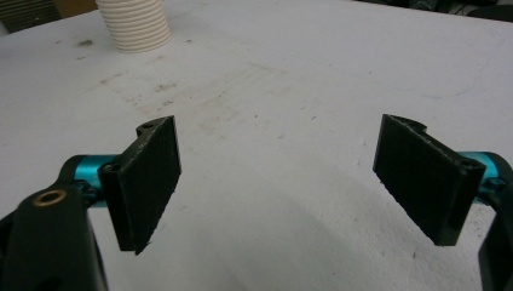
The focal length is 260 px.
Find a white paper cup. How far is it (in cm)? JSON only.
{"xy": [134, 17], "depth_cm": 30.3}
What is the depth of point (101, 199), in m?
0.073
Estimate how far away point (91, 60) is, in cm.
32.6
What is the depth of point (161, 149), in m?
0.090
